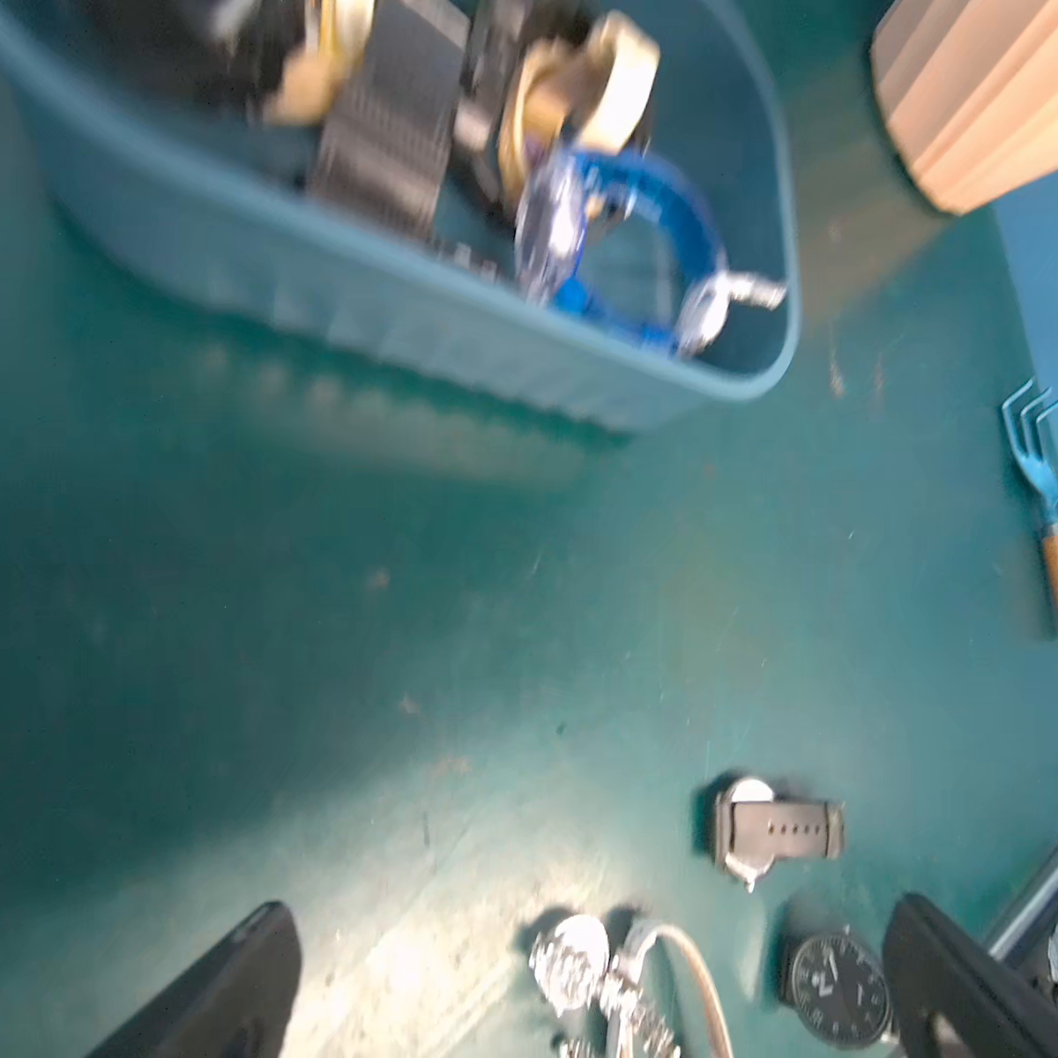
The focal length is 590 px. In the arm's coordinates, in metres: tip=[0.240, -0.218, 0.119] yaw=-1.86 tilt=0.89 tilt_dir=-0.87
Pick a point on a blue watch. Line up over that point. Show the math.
Blue watch: at (637, 236)
Spot straight below the gripper: (397, 811)
Offset right in the image ≈ 0.087 m
Offset up in the image ≈ 0.225 m
Image right, in the arm's axes = (cos(yaw), sin(yaw)) = (cos(-1.86), sin(-1.86)) = (-0.285, -0.958)
Image up, in the arm's axes = (-sin(yaw), cos(yaw)) = (0.958, -0.285)
Move = offset right × image right + offset up × image up = 0.087 × (-0.285, -0.958) + 0.225 × (0.958, -0.285) = (0.191, -0.147) m
New position = tip + move = (0.240, -0.218) + (0.191, -0.147) = (0.431, -0.365) m
Distance to move = √(0.191² + (-0.147)²) = 0.241 m
Lined up already (within 0.02 m)? 0.241 ≥ 0.02, so no
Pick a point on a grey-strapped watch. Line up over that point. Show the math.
Grey-strapped watch: at (774, 830)
Spot straight below the gripper: (397, 811)
Offset right in the image ≈ 0.151 m
Offset up in the image ≈ -0.018 m
Image right, in the arm's axes = (cos(yaw), sin(yaw)) = (cos(-1.86), sin(-1.86)) = (-0.285, -0.958)
Image up, in the arm's axes = (-sin(yaw), cos(yaw)) = (0.958, -0.285)
Move = offset right × image right + offset up × image up = 0.151 × (-0.285, -0.958) + (-0.018) × (0.958, -0.285) = (-0.060, -0.140) m
New position = tip + move = (0.240, -0.218) + (-0.060, -0.140) = (0.180, -0.358) m
Distance to move = √((-0.060)² + (-0.140)²) = 0.152 m
Lined up already (within 0.02 m)? 0.152 ≥ 0.02, so no
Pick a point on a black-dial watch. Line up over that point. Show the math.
Black-dial watch: at (843, 991)
Spot straight below the gripper: (397, 811)
Offset right in the image ≈ 0.180 m
Offset up in the image ≈ -0.077 m
Image right, in the arm's axes = (cos(yaw), sin(yaw)) = (cos(-1.86), sin(-1.86)) = (-0.285, -0.958)
Image up, in the arm's axes = (-sin(yaw), cos(yaw)) = (0.958, -0.285)
Move = offset right × image right + offset up × image up = 0.180 × (-0.285, -0.958) + (-0.077) × (0.958, -0.285) = (-0.125, -0.150) m
New position = tip + move = (0.240, -0.218) + (-0.125, -0.150) = (0.115, -0.368) m
Distance to move = √((-0.125)² + (-0.150)²) = 0.195 m
Lined up already (within 0.02 m)? 0.195 ≥ 0.02, so no
